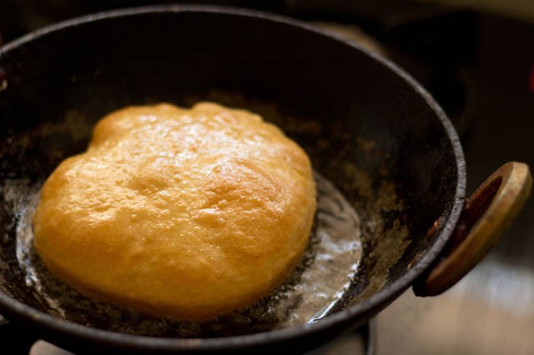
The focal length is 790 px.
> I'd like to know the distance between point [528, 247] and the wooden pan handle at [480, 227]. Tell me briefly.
About 16.2 cm apart.
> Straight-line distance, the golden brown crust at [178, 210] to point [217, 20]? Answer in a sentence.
I'd say 14.0 cm.
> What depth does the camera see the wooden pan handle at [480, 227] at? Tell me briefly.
About 31.6 cm from the camera.
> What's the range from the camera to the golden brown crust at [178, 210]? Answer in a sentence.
It's roughly 37.4 cm from the lens.
